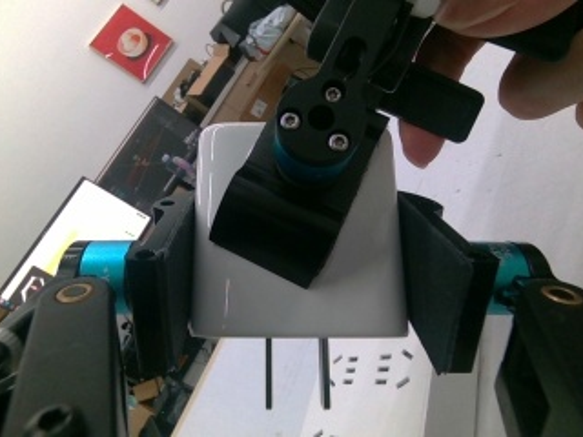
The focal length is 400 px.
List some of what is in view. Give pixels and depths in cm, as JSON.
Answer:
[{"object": "white power strip", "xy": [368, 374], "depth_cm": 20.8}]

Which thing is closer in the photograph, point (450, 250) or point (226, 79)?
point (450, 250)

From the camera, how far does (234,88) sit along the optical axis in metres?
2.78

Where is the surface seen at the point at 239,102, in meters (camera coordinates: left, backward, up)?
(0.373, -2.788, 0.822)

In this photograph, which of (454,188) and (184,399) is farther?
(184,399)

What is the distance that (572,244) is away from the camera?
0.627 ft

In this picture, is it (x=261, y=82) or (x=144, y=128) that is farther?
(x=261, y=82)

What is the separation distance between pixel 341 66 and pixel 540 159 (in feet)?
0.68

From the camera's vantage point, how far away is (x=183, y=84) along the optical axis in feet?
9.27

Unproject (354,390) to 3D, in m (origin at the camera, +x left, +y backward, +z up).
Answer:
(-0.032, -0.209, -0.090)

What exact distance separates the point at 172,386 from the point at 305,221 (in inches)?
71.23

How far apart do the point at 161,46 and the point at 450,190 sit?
9.492ft

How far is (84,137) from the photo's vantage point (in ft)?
8.05

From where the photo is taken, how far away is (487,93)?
31.7 cm

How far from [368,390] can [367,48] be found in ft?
0.57

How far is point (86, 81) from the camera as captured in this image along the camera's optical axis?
2.49 meters

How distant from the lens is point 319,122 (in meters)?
0.08

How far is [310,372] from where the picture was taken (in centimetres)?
30.4
